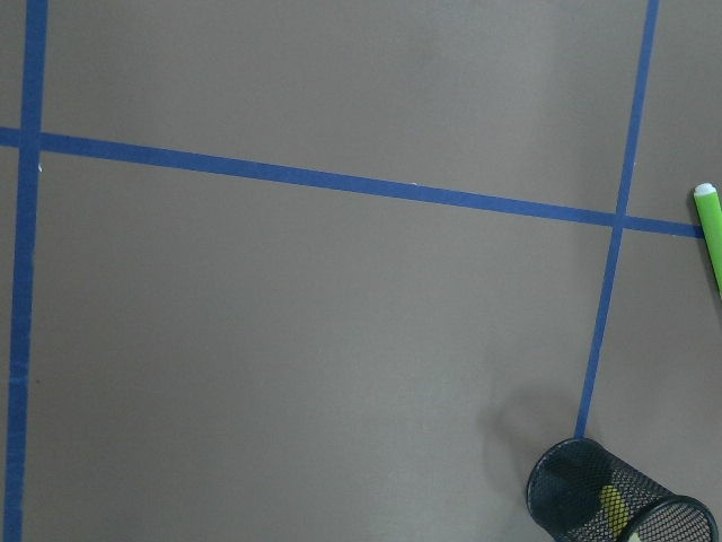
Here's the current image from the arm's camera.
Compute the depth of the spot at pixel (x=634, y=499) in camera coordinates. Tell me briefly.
Depth: 13.8 inches.
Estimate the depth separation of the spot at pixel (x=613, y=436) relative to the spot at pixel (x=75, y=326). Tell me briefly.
About 5.1 inches.
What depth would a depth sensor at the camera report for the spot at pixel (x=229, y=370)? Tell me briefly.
Approximately 13.3 inches.
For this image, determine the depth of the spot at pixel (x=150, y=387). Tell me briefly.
Depth: 12.8 inches.
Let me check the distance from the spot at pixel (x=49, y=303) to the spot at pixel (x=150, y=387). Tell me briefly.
Close to 3.0 inches.
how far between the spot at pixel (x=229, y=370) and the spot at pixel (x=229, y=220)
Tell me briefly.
Roughly 3.8 inches in a straight line.
